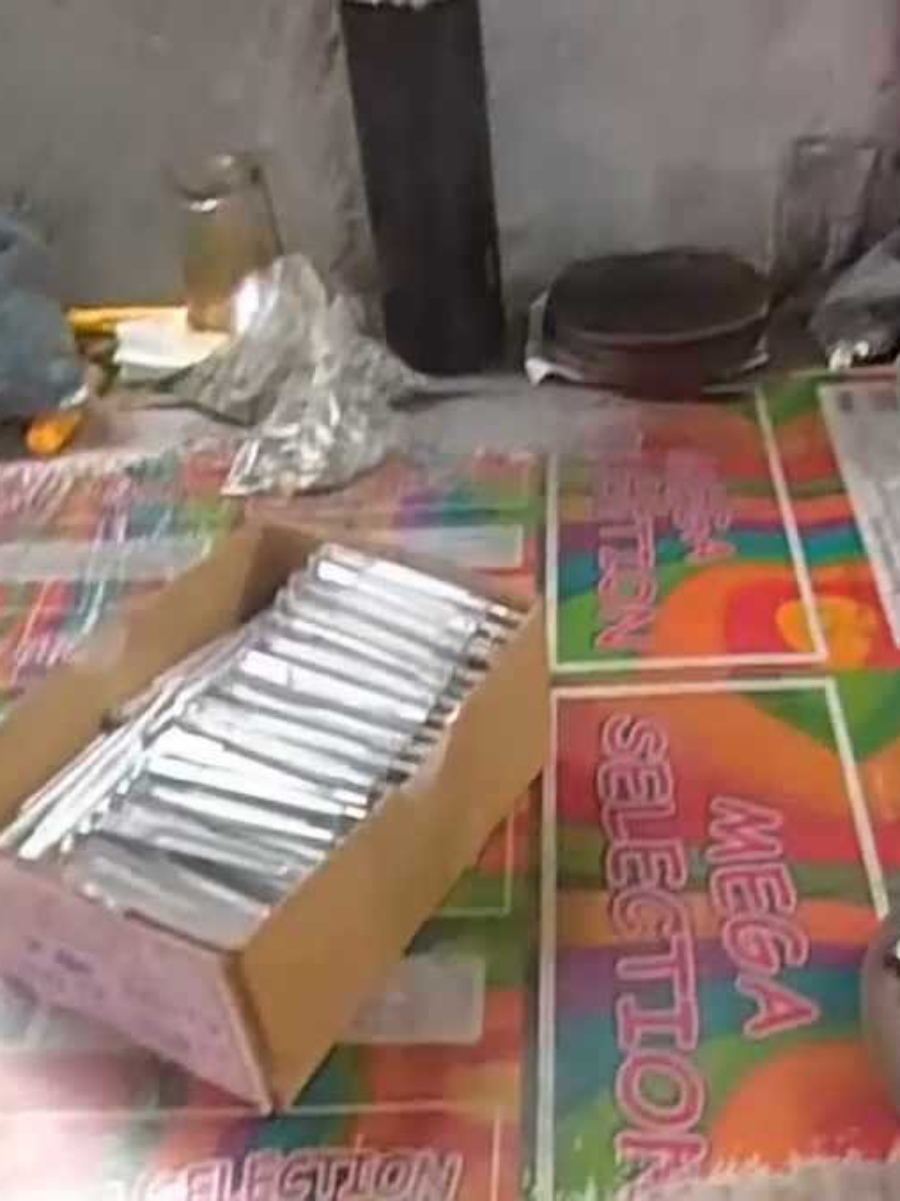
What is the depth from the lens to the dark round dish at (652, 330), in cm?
69.3
